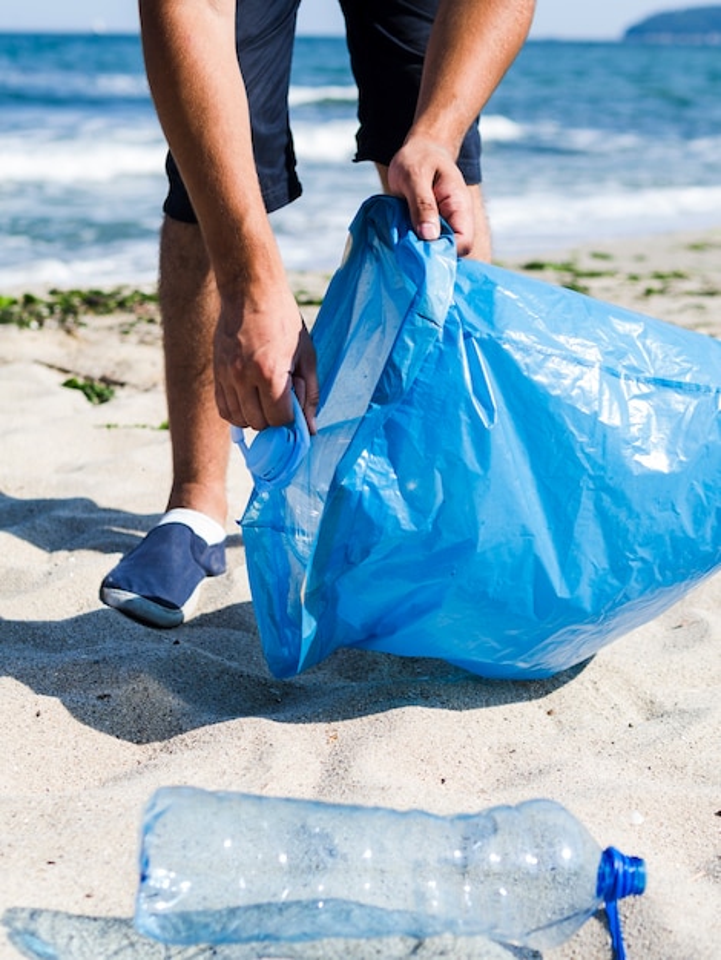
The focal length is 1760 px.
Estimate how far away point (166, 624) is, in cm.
148.9
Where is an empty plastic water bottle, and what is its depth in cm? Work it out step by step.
Location: (370, 870)
Edges: (144, 865), (641, 879)
Span in the image = √((641 − 144)² + (879 − 865)²) = 497 px
True span ≈ 31.0 cm
Depth = focal length × true span ÷ span in the image = 1760 × 31.0 ÷ 497 = 109.8 cm
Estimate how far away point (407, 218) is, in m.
1.261
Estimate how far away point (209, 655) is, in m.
1.426
